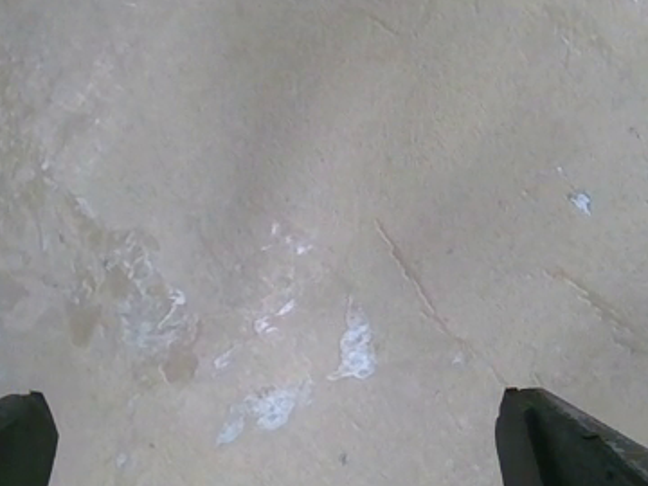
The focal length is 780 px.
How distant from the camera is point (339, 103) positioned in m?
0.245

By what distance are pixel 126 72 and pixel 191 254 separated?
0.062 m

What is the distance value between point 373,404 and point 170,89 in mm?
125

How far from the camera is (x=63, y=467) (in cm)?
28.2

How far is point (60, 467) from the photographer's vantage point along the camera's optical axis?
0.282 metres

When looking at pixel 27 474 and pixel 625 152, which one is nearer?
pixel 27 474

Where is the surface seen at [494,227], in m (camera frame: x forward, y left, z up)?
(0.249, -0.054, 0.005)

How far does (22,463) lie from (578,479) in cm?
9.2

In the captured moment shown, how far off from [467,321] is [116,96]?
0.136 meters

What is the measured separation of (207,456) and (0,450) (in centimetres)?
15.9

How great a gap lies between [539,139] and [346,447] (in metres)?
0.123

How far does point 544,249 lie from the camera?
0.249 m

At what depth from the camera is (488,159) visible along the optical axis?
245 mm

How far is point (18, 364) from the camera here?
0.274 metres

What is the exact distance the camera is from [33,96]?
0.253 meters

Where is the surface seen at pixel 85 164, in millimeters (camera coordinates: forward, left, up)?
(257, 79, 26)

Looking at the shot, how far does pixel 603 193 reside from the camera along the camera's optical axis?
0.244 metres

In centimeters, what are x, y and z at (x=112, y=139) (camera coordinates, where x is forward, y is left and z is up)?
(25.4, 6.9, 3.4)

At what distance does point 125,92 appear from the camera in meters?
0.251
